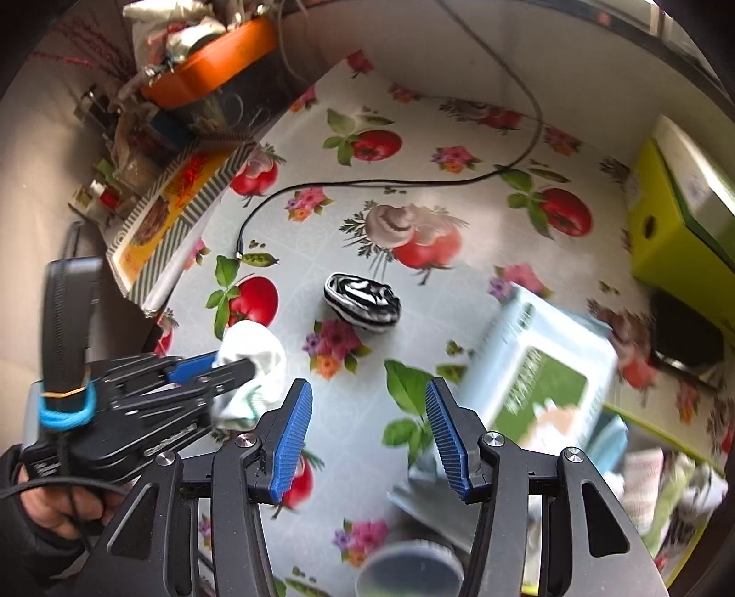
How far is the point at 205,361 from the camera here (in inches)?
7.45

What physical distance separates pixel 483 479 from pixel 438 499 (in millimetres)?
115

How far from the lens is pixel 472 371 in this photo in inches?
6.73

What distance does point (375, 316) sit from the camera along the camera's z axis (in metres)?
0.201

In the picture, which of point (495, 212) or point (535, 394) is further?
point (495, 212)

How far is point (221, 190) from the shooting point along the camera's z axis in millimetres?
378

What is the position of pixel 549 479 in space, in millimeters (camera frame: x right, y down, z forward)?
(54, 50, 60)

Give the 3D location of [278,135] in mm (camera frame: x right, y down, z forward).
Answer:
(-117, -234, 309)

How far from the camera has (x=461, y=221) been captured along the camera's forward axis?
25.7 centimetres

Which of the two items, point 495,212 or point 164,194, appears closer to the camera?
point 495,212

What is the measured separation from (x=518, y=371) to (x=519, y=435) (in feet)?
0.119

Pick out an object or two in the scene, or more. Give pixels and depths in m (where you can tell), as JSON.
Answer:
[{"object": "striped sock", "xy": [363, 301], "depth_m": 0.210}, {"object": "pale blue wipes pack", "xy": [542, 368], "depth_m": 0.139}, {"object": "round clear container", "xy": [409, 570]}]

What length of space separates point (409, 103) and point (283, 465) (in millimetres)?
459

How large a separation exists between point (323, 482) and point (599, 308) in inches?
11.38

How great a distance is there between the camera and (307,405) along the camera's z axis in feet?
0.362

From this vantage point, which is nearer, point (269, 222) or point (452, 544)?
point (452, 544)

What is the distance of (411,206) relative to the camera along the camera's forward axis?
0.275 m

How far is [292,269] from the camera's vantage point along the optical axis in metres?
0.281
